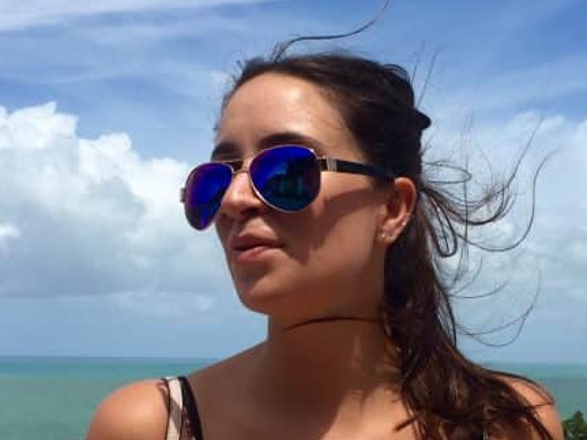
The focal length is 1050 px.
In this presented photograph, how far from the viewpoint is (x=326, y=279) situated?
5.39 ft

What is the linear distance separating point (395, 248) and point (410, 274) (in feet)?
0.18

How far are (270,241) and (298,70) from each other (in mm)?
305

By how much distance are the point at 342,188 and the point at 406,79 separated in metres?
0.33

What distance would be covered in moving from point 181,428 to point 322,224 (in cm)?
38

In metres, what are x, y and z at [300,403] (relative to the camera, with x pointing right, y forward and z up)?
(0.01, 1.70, -0.30)

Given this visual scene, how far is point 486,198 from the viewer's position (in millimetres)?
2056

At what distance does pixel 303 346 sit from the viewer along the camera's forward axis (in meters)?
1.70

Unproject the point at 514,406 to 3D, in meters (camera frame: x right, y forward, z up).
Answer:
(0.37, 1.72, -0.31)

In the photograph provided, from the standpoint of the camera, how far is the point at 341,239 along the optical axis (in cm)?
165

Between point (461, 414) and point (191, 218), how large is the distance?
0.55m

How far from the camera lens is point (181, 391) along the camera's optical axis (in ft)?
5.39

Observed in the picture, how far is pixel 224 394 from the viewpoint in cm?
168

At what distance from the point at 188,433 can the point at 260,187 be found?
393 millimetres

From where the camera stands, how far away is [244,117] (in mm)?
1694

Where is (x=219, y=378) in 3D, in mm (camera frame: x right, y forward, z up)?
(-121, 1711, -260)

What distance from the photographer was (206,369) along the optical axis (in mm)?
1716

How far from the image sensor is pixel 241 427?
64.3 inches
